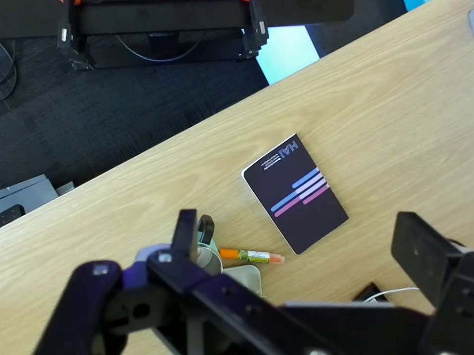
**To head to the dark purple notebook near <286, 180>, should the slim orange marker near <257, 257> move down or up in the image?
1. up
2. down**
1. up

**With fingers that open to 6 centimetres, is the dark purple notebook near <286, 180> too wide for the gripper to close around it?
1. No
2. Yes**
2. Yes

